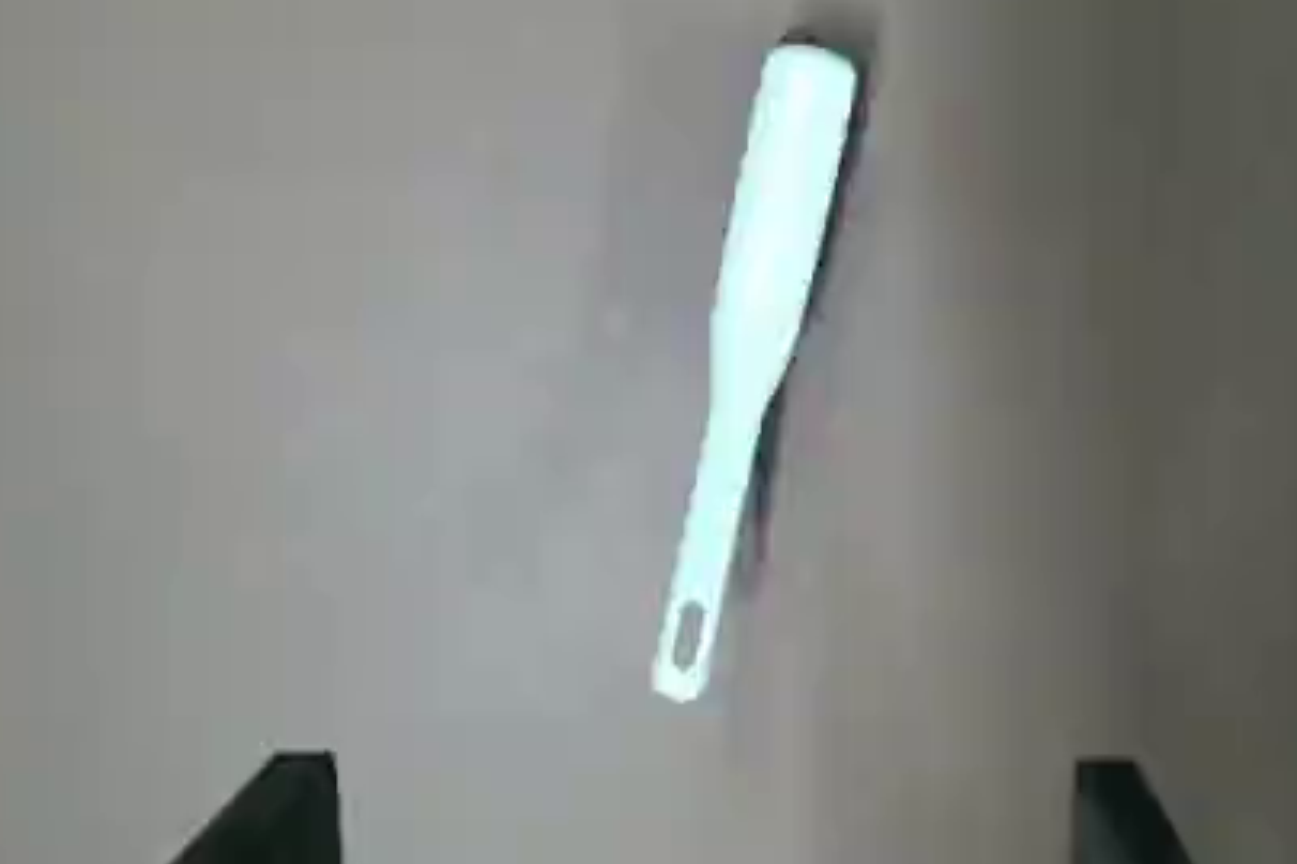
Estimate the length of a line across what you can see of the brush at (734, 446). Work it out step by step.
True span ≈ 29.7 cm
Edge pixels: (681, 702), (820, 42)
Apparent span = sqrt((820 - 681)^2 + (702 - 42)^2) = 674 px
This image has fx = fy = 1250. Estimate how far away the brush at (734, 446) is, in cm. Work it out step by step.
Distance from the camera = focal length * true span / apparent span = 1250 * 29.7 / 674 = 55.1 cm
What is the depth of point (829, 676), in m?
0.604
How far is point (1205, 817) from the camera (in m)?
0.615
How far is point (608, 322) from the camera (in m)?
0.574
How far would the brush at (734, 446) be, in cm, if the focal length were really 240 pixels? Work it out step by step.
Distance from the camera = focal length * true span / apparent span = 240 * 29.7 / 674 = 10.6 cm
